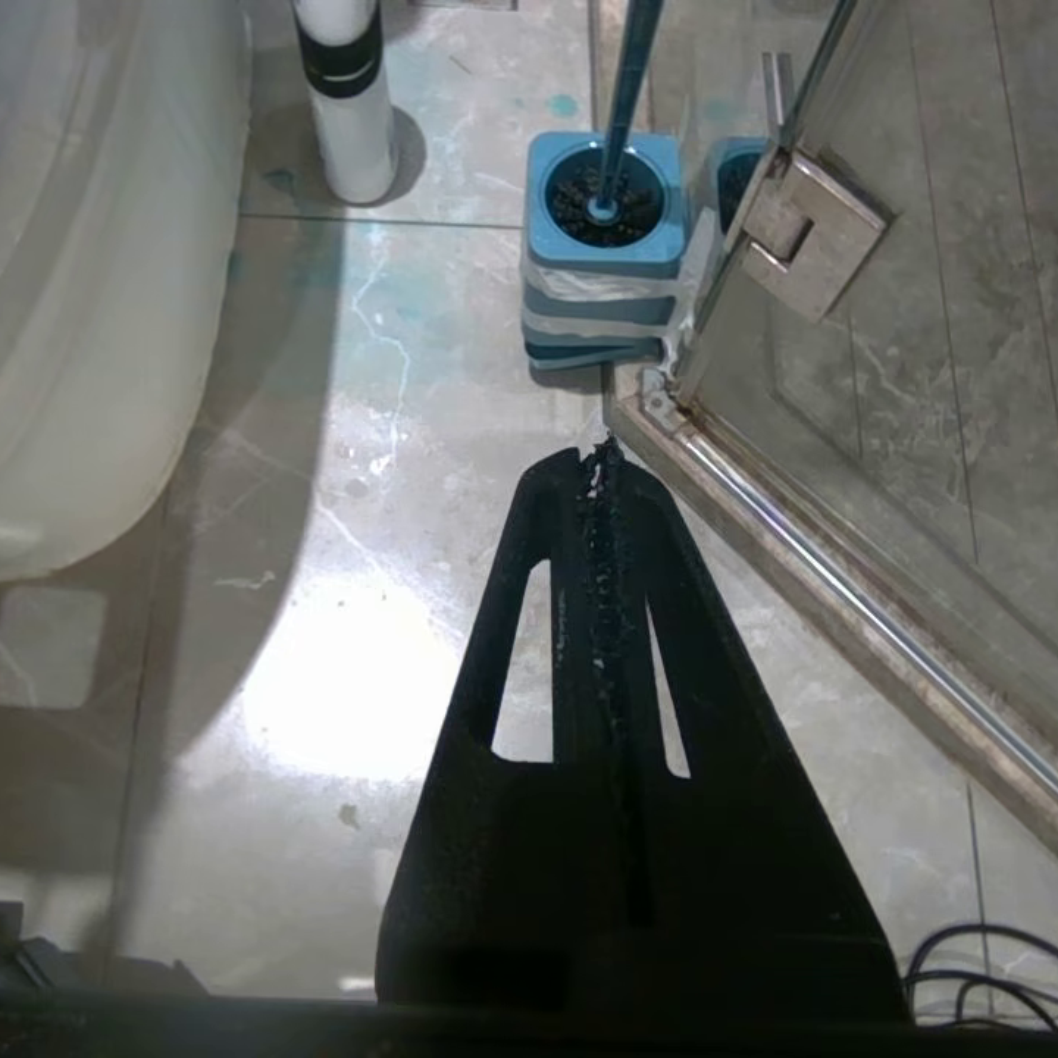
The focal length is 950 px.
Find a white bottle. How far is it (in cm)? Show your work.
Pixel: (351, 115)
Endpoints: (311, 104), (389, 94)
Size in pixels = √((389 − 311)² + (104 − 94)²) = 79 px
Real size ≈ 5.5 cm
Depth = focal length × real size ÷ size in pixels = 950 × 5.5 ÷ 79 = 66.1 cm
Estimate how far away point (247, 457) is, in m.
0.713
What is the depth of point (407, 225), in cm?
77.4
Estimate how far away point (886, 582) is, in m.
0.616
